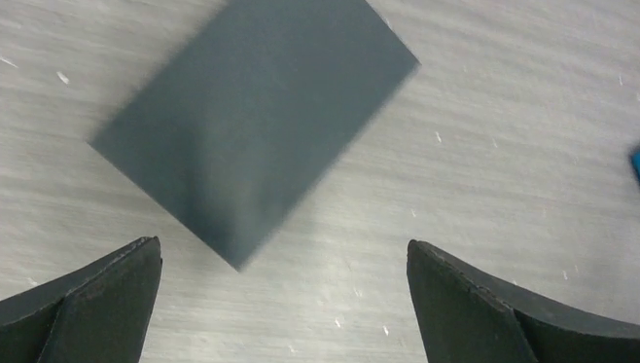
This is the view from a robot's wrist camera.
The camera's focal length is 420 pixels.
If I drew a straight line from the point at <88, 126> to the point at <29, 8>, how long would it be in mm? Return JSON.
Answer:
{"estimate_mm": 65}
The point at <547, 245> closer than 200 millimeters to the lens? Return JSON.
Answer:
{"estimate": false}
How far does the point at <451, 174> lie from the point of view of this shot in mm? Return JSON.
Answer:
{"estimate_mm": 288}
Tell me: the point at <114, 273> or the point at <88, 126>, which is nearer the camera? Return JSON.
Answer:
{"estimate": "point at <114, 273>"}
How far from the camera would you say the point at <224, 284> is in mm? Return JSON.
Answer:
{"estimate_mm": 239}
